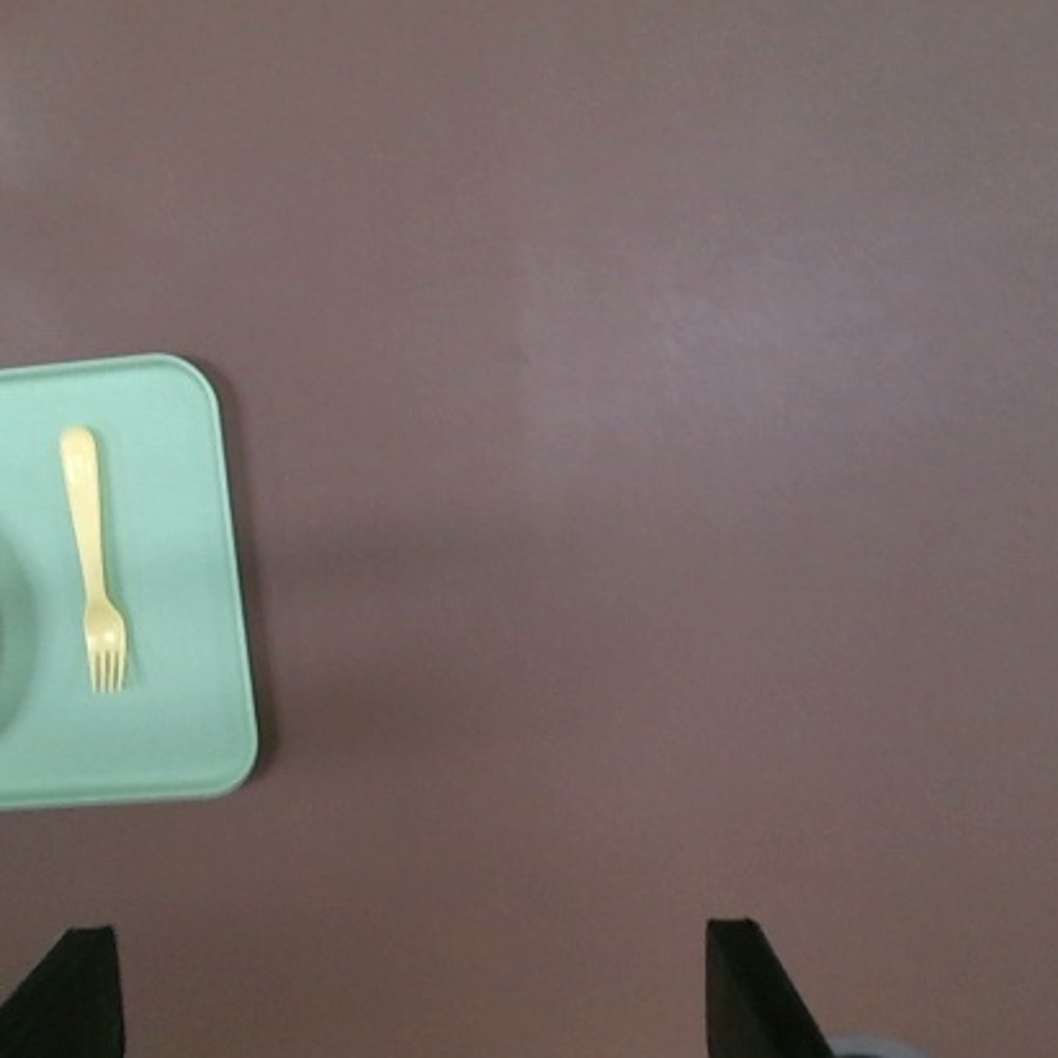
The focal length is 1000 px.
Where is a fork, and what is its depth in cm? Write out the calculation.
Pixel: (104, 626)
Edge pixels: (79, 427), (113, 690)
Span in the image = sqrt((113 - 79)^2 + (690 - 427)^2) = 265 px
Real span ≈ 16.0 cm
Depth = focal length * real span / span in the image = 1000 * 16.0 / 265 = 60.4 cm
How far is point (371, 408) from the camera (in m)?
0.58
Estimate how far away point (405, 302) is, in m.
0.57
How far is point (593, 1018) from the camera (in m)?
0.62
